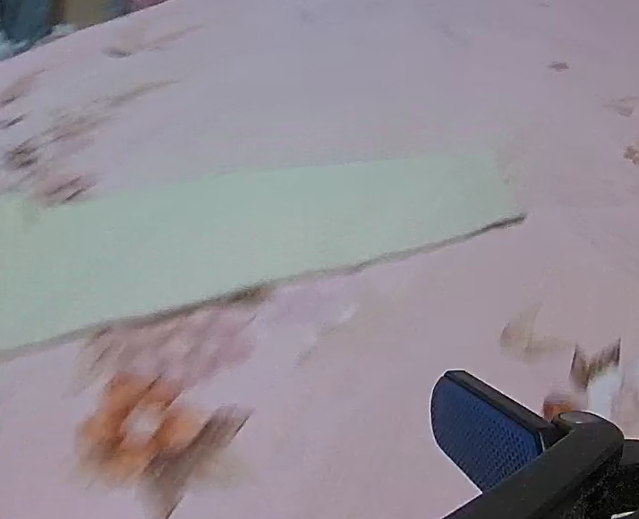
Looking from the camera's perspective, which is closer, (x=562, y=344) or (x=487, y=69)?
(x=562, y=344)

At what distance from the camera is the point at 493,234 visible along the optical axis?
0.36 m

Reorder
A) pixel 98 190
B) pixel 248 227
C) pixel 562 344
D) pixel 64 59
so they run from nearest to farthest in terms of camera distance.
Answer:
pixel 562 344 < pixel 248 227 < pixel 98 190 < pixel 64 59

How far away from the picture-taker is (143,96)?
540mm

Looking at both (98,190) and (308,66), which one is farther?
(308,66)

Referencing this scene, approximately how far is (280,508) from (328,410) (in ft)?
0.17

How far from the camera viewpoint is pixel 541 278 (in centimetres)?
33.2

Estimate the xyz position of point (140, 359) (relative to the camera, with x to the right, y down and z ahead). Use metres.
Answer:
(-0.088, 0.051, 0.321)

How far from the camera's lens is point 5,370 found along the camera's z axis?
319 mm

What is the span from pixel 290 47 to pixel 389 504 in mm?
434

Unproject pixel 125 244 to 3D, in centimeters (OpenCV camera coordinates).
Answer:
(-11.7, -0.8, 39.3)

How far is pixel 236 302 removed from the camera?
345 millimetres

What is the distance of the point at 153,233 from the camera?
1.305 ft

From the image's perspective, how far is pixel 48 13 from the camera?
148.8 centimetres

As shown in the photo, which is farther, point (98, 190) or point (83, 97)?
point (83, 97)

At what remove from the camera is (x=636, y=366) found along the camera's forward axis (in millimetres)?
282

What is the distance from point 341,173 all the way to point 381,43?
19.4 centimetres

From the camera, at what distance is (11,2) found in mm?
1438

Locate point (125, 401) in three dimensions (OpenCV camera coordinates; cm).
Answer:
(-9.0, 6.8, 30.2)

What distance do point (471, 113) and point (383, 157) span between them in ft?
0.27

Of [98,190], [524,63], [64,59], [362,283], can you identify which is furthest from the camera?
[64,59]

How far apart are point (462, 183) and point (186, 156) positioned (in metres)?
0.19

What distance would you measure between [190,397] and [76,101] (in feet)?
1.18
